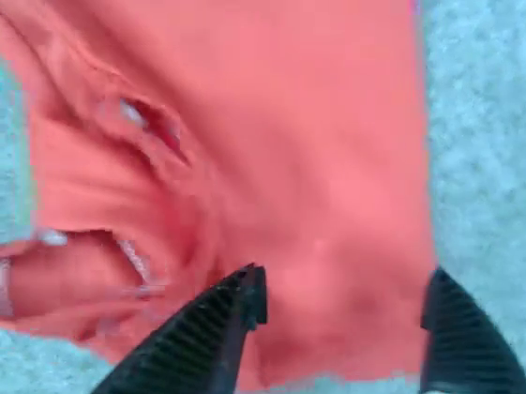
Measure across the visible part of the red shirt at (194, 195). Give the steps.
True span ≈ 15.5 cm
Opposite edges: (39, 195), (427, 195)
Span in the image = 427 − 39 = 388 px
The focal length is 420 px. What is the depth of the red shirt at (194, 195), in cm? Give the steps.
Depth = focal length × true span / span in the image = 420 × 15.5 / 388 = 16.8 cm
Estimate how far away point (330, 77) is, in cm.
16.2
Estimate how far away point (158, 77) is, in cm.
15.7
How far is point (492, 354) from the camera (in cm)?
9.3
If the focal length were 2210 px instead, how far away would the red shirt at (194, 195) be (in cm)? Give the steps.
Depth = focal length × true span / span in the image = 2210 × 15.5 / 388 = 88.3 cm
